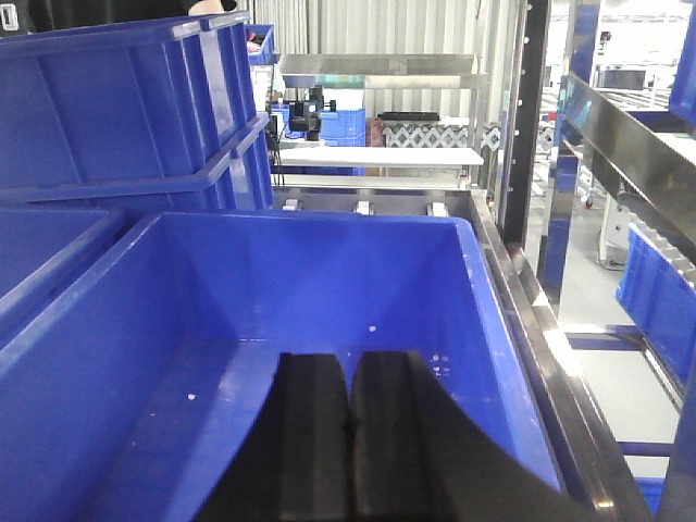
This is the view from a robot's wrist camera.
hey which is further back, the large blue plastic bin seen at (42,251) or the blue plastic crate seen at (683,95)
the blue plastic crate
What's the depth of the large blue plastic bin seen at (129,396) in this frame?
approximately 510mm
